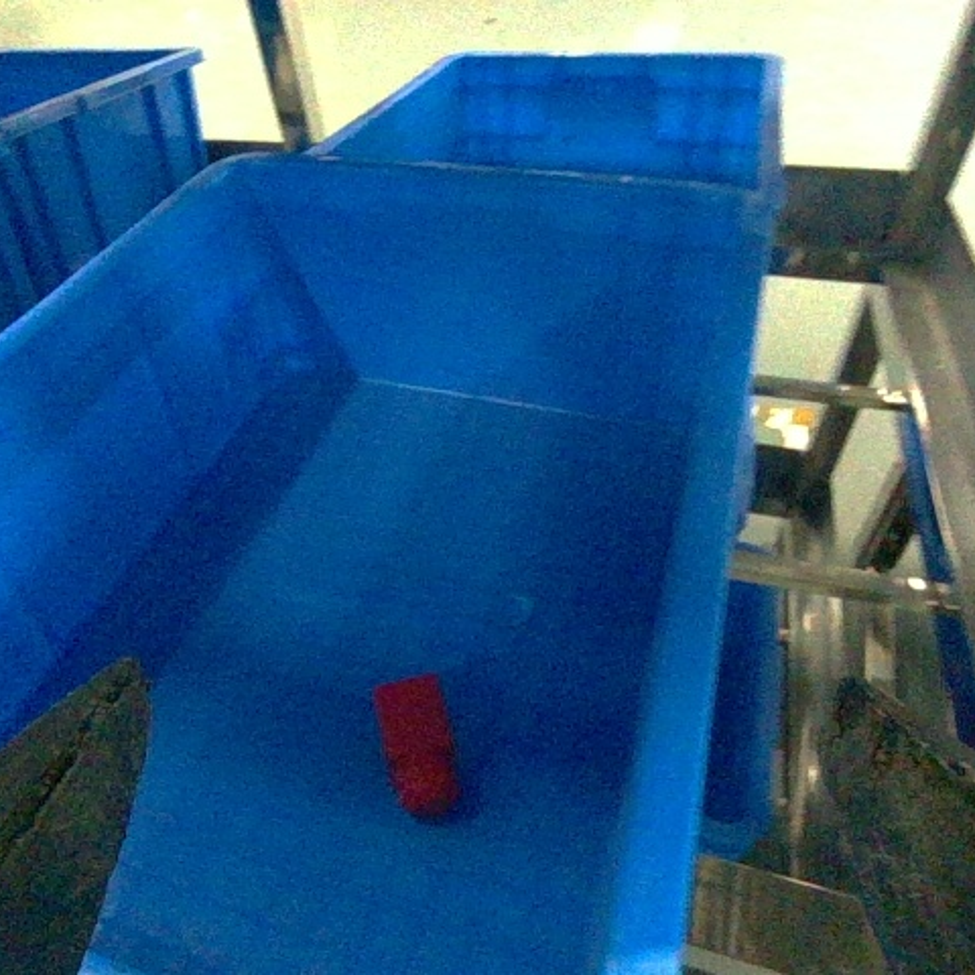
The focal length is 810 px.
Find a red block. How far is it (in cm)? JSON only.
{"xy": [417, 742], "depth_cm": 35.7}
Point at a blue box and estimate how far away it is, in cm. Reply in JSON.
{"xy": [11, 506], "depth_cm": 38.5}
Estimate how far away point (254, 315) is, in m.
0.556
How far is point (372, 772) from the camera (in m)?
0.383
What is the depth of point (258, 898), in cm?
34.4
